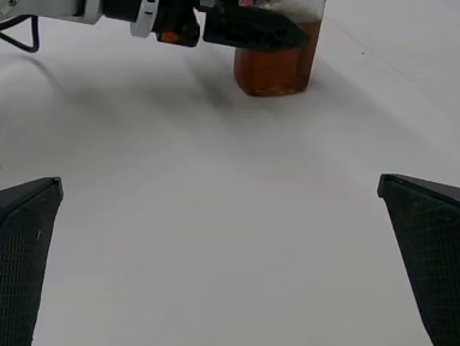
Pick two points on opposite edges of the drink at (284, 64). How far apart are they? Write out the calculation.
Physical size ≈ 6.5 cm
Opposite edges: (237, 84), (314, 52)
Size in the image = √((314 − 237)² + (84 − 52)²) = 83 px
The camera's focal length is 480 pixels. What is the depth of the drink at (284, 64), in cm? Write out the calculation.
Distance = focal length × physical size / size in the image = 480 × 6.5 / 83 = 37.6 cm
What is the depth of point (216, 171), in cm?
31.3
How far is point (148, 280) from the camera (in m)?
0.246
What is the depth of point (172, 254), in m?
0.259
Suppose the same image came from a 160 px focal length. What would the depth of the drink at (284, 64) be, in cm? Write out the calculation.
Distance = focal length × physical size / size in the image = 160 × 6.5 / 83 = 12.5 cm
